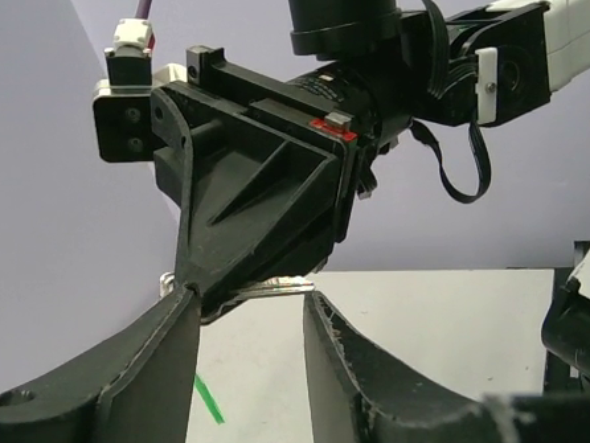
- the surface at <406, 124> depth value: 306 millimetres
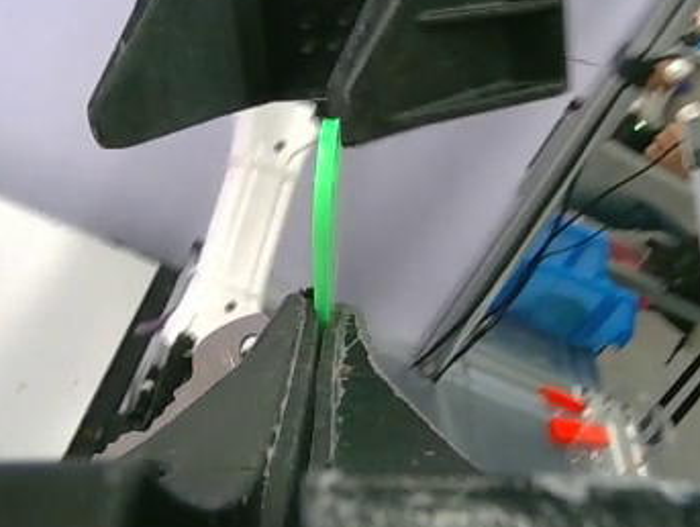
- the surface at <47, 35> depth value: 768 millimetres
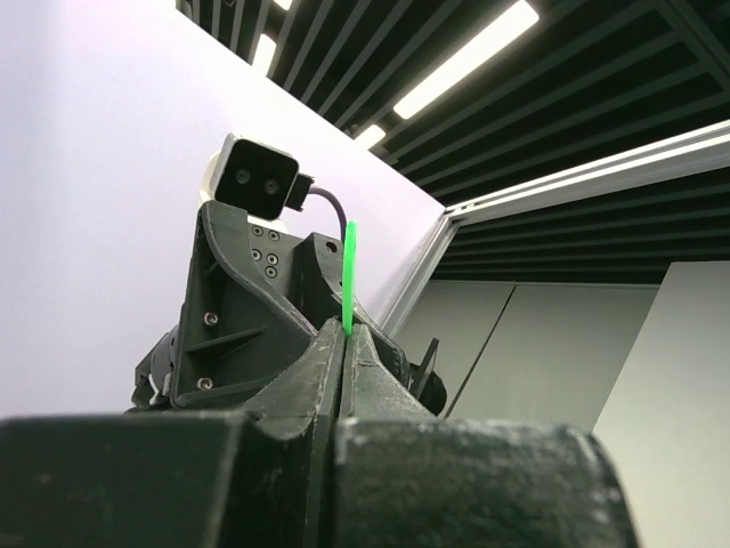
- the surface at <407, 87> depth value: 2724 millimetres
